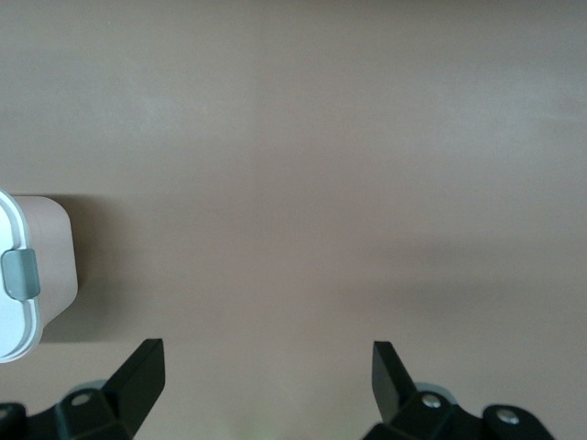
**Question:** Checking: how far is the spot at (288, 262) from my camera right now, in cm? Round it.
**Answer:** 61 cm.

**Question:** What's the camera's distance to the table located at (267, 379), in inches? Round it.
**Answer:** 25 in.

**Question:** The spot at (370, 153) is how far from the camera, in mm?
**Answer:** 578 mm.

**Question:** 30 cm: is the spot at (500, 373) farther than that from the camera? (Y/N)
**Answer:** Y.

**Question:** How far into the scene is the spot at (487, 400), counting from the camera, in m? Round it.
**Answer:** 0.65 m.

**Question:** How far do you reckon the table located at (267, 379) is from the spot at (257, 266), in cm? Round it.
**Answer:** 21 cm.

